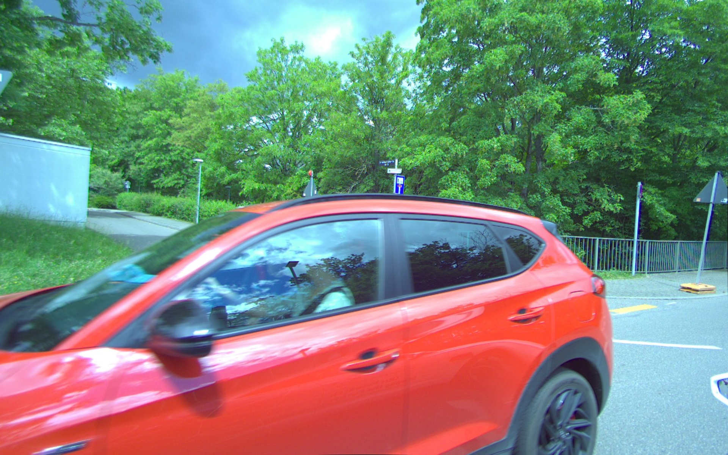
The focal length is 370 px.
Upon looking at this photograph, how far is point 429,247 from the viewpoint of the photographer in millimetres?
2280

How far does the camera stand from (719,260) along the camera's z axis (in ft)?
50.2

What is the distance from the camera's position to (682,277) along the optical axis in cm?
1144

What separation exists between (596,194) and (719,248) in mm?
7443

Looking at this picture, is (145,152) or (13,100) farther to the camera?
(145,152)

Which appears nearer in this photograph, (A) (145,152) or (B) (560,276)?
(B) (560,276)

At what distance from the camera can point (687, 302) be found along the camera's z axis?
8.02 m

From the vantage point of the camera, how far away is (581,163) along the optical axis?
1508cm

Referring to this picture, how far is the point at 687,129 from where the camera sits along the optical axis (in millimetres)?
13236

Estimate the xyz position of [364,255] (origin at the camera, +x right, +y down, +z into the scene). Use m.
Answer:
(-0.01, 0.11, 1.66)

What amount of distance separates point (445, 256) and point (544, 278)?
1.98ft

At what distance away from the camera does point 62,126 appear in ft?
70.5

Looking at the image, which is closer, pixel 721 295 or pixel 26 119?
pixel 721 295

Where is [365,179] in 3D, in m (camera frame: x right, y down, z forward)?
(-0.07, -2.90, 22.10)

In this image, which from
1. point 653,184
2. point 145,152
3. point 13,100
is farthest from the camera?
point 145,152

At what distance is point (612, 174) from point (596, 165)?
2.19 meters

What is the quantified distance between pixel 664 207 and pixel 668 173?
1584 millimetres

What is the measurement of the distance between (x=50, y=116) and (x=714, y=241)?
33674 millimetres

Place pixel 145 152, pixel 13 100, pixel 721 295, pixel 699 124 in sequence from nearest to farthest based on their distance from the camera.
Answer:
pixel 13 100
pixel 721 295
pixel 699 124
pixel 145 152

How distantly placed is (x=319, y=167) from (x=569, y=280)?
2545cm

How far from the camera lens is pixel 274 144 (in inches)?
1041

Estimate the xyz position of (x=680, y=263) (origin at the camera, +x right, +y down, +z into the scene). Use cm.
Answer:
(1157, 119, 1375)

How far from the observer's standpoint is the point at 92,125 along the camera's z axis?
79.3ft
